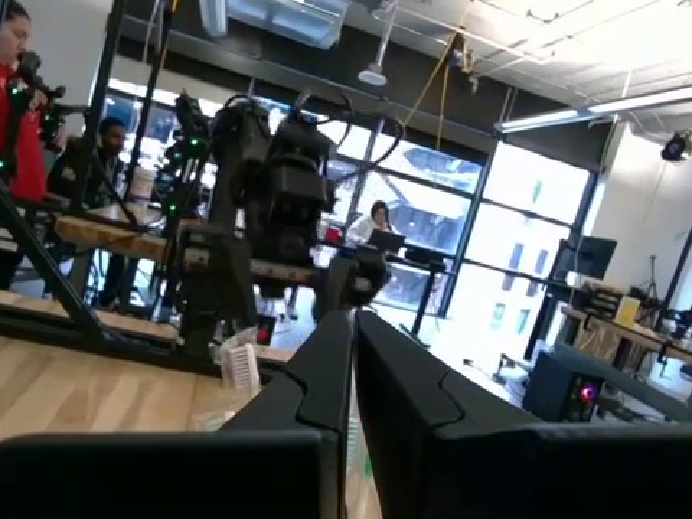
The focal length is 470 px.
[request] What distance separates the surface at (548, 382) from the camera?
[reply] about 11.0 ft
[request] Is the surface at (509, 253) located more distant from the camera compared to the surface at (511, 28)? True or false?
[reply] true
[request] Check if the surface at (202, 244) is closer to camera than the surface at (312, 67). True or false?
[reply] true
